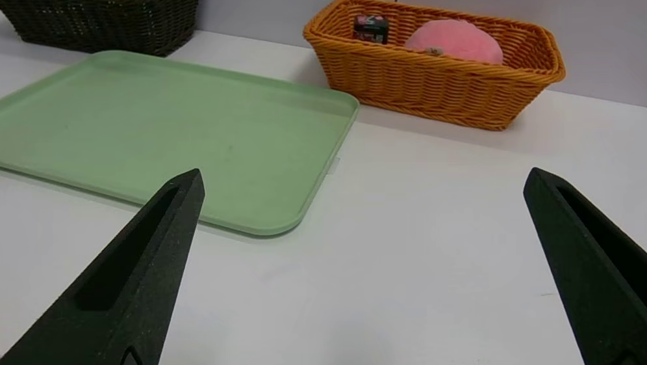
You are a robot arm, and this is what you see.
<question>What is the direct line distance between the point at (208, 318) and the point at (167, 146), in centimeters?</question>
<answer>22.2cm</answer>
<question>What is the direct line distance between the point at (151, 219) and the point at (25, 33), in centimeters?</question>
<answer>70.3cm</answer>
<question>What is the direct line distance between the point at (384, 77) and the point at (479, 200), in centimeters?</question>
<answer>18.5cm</answer>
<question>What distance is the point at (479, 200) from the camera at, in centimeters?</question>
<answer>39.9cm</answer>
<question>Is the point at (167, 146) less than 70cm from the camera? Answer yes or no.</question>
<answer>yes</answer>
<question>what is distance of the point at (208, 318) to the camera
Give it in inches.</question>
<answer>10.8in</answer>
